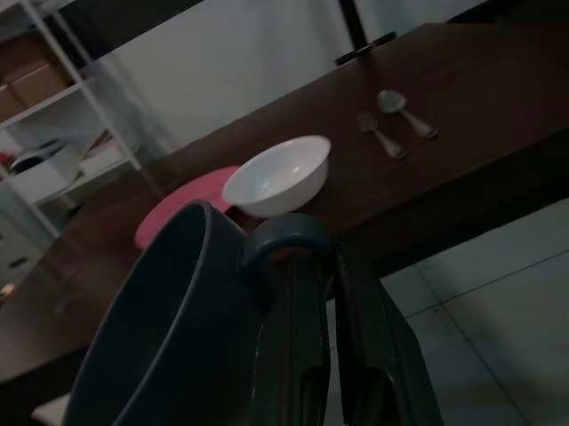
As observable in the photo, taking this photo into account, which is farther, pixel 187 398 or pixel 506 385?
pixel 506 385

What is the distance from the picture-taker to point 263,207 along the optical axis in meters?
0.434

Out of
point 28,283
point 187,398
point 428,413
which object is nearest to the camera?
point 428,413

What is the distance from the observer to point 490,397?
81.6cm

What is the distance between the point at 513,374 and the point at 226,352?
0.977 m

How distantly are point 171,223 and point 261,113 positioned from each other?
828mm

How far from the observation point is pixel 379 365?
65 mm

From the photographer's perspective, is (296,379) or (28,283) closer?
(296,379)

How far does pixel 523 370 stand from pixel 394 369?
0.988 m

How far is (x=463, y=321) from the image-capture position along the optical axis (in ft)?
3.256

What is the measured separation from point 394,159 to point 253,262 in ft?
1.239

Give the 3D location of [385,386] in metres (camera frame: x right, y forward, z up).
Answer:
(0.018, 0.064, -0.032)

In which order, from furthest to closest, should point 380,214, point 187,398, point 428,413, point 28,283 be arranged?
point 28,283
point 380,214
point 187,398
point 428,413

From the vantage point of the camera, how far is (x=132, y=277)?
0.544 ft

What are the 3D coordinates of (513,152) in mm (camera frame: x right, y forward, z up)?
(218, 346, 54)

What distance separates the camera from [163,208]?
0.647 meters

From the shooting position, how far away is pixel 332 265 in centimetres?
10.4

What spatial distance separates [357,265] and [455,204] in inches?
12.67

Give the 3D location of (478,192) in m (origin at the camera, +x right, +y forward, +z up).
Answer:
(0.197, 0.368, 0.017)

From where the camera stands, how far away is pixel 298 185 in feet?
1.382

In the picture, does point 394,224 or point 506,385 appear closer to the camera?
point 394,224

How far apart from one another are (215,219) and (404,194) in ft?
0.956

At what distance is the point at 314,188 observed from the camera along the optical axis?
0.435 m
